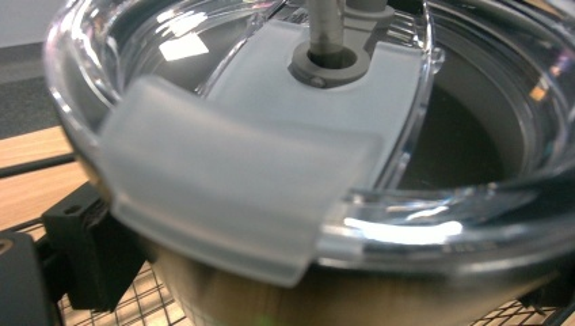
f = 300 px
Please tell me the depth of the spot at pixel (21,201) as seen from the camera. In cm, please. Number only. 23.1
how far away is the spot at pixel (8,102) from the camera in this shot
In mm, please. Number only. 1129
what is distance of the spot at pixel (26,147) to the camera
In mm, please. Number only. 262
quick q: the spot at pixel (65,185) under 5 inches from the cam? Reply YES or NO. NO.
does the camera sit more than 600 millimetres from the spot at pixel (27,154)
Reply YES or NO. NO.
